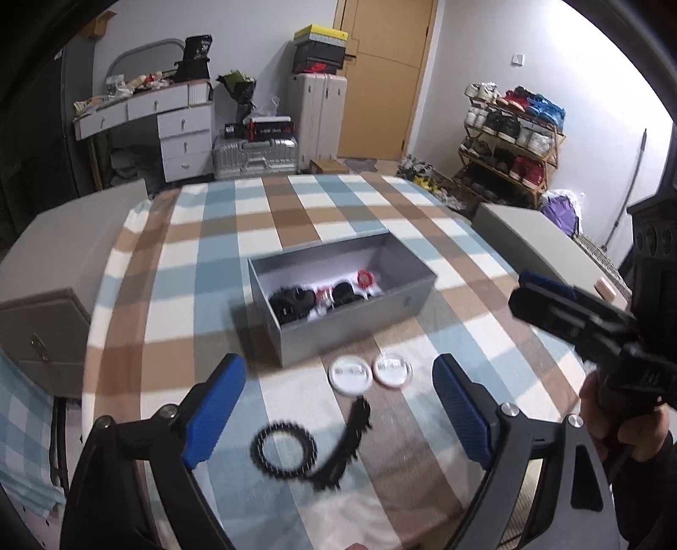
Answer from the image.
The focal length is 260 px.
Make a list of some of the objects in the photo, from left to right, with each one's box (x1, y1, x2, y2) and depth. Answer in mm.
- silver suitcase: [213, 138, 298, 180]; 1184 mm
- gray storage box: [248, 232, 436, 366]; 318 mm
- black beaded bracelet: [250, 422, 317, 479]; 185 mm
- red sneaker: [509, 156, 528, 182]; 1120 mm
- red sneaker: [523, 160, 544, 190]; 1035 mm

